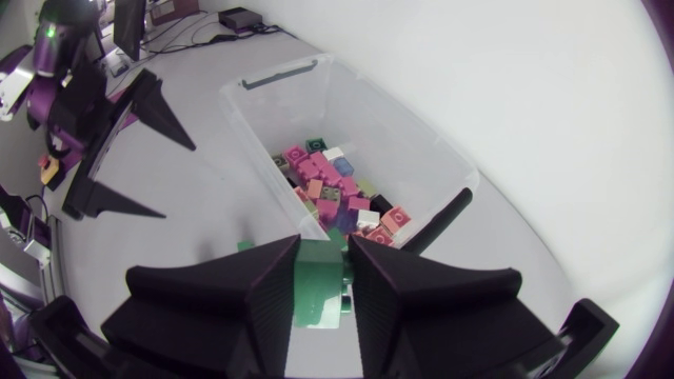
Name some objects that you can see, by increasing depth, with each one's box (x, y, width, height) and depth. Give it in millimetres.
- clear plastic bin: [221, 54, 258, 192], 297 mm
- pink toy block: [381, 206, 30, 29], 335 mm
- pink toy block: [366, 226, 28, 20], 338 mm
- pink toy block: [316, 199, 23, 24], 343 mm
- pink toy block: [348, 196, 22, 15], 354 mm
- pink toy block: [306, 179, 17, 21], 366 mm
- pink toy block: [340, 177, 20, 22], 370 mm
- pink toy block: [321, 165, 21, 21], 380 mm
- pink toy block: [297, 160, 23, 22], 383 mm
- pink toy block: [310, 152, 21, 17], 395 mm
- pink toy block: [283, 145, 26, 23], 415 mm

